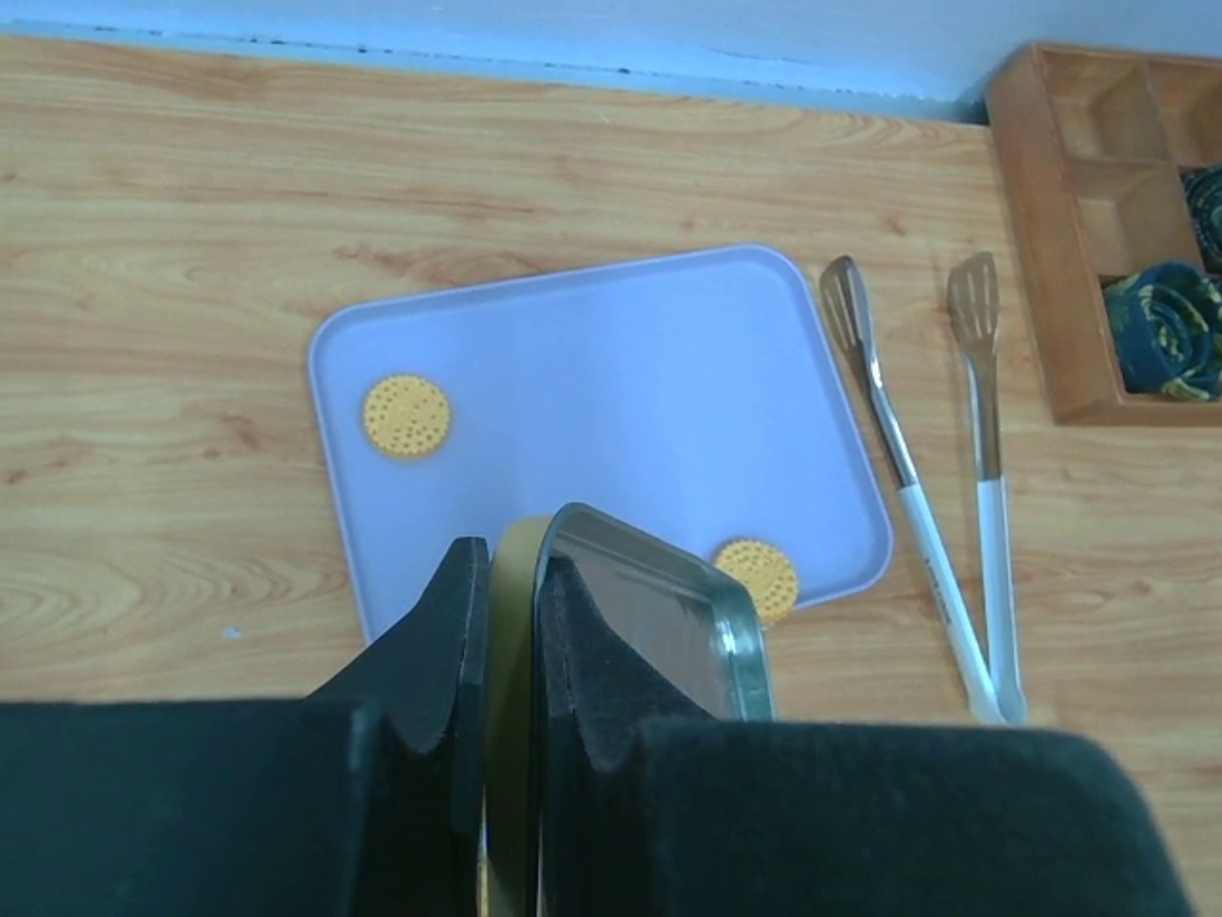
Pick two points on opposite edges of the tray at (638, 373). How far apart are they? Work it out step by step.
Real size: about 31.1 cm
Opposite edges: (334, 494), (851, 413)
Size in the image = sqrt((851 - 334)^2 + (494 - 413)^2) = 523 px
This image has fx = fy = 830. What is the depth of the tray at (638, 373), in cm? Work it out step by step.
Distance from the camera = focal length * real size / size in the image = 830 * 31.1 / 523 = 49.4 cm
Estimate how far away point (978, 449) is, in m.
0.513
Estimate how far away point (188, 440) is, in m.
0.437
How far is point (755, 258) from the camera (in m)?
0.522
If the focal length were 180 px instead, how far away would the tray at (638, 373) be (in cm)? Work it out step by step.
Distance from the camera = focal length * real size / size in the image = 180 * 31.1 / 523 = 10.7 cm
